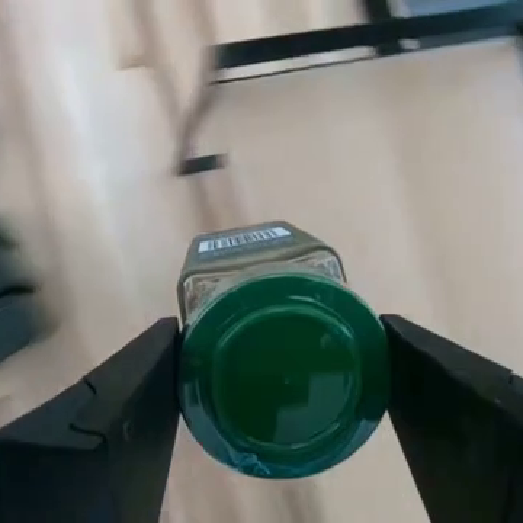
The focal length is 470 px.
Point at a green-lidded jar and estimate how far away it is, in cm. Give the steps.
Pixel: (282, 369)
Edges: (180, 350), (388, 350)
Apparent size = 388 - 180 = 208 px
Actual size ≈ 4.1 cm
Distance from the camera = focal length * actual size / apparent size = 470 * 4.1 / 208 = 9.3 cm
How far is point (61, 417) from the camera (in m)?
0.062
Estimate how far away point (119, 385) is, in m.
0.072
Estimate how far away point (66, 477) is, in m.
0.051
